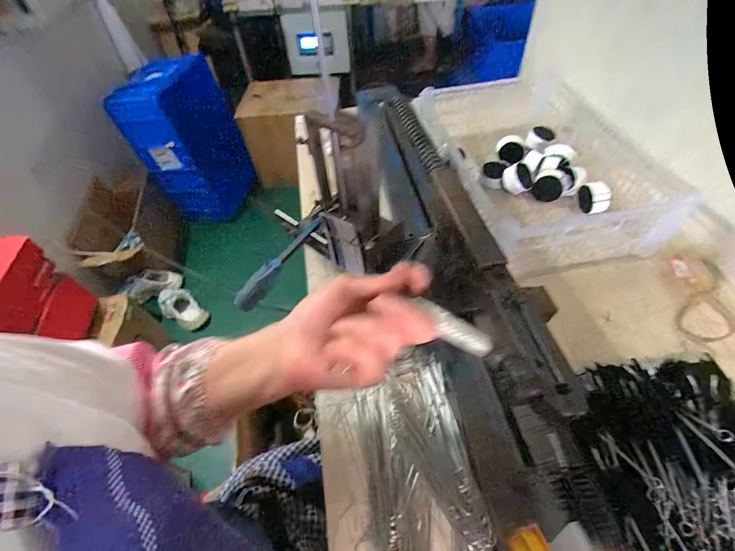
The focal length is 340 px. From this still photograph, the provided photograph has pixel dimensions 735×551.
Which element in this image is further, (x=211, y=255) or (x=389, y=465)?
(x=211, y=255)

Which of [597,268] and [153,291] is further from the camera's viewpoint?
[153,291]

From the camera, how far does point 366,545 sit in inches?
13.11

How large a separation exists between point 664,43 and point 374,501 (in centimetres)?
78.1

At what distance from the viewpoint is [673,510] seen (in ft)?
1.012

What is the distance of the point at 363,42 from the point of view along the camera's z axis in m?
2.049

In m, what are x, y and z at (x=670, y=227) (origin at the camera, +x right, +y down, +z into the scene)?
(0.424, -0.067, 0.473)

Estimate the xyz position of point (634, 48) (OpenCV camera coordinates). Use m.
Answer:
(0.448, -0.381, 0.567)

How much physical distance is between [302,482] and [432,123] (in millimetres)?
659

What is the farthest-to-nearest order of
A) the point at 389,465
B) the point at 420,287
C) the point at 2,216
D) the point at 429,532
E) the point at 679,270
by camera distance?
the point at 2,216 → the point at 679,270 → the point at 389,465 → the point at 429,532 → the point at 420,287

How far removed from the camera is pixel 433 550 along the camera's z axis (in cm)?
32.4

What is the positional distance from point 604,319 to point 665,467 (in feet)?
0.611

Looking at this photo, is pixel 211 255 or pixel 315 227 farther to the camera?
pixel 211 255

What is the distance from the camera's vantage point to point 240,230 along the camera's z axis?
1.278 meters

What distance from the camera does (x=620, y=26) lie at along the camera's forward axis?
1.863ft

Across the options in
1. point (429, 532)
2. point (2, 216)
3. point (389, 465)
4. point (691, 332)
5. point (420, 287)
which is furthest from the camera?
point (2, 216)

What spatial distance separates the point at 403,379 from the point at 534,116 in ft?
1.986

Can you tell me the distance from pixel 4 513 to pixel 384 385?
333mm

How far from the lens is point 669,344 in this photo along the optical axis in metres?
0.429

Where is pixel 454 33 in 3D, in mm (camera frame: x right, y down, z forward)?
(441, -1227, 1711)

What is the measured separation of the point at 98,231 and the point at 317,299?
1.361 meters

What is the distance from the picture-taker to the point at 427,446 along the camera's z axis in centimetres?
38.0

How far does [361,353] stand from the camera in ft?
0.752
